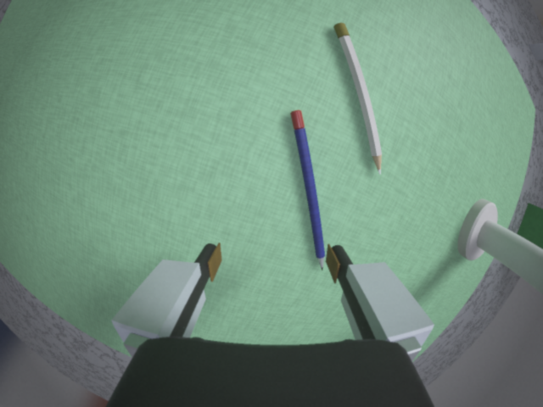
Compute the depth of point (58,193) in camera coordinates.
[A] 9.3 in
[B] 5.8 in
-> B
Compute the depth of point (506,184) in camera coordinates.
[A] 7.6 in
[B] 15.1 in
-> A
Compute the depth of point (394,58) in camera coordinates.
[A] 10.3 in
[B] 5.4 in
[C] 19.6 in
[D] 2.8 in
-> B
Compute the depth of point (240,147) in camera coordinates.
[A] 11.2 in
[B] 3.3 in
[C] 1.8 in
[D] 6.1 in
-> D
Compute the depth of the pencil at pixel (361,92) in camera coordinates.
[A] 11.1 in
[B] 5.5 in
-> B
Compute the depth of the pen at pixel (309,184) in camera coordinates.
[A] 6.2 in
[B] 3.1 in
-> A
